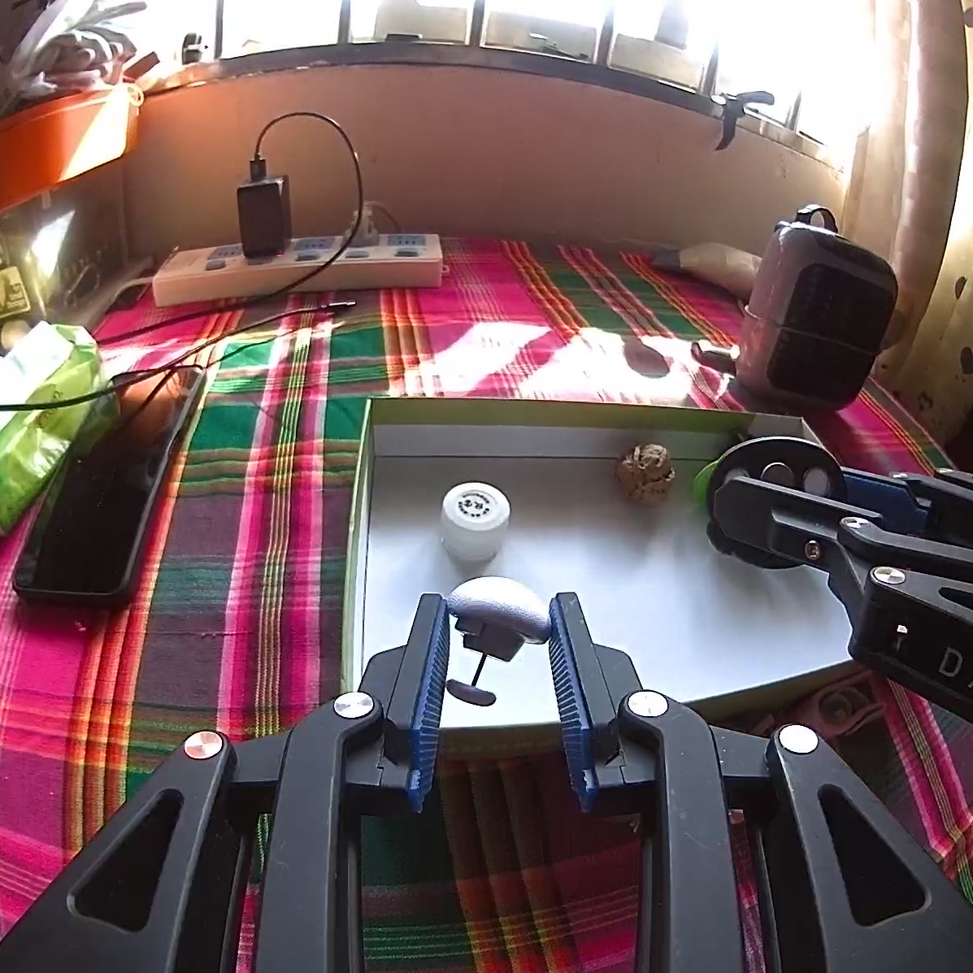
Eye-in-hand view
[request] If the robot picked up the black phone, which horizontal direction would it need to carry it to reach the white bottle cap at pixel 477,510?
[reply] right
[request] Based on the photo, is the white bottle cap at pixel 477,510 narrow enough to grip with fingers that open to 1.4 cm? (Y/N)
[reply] N
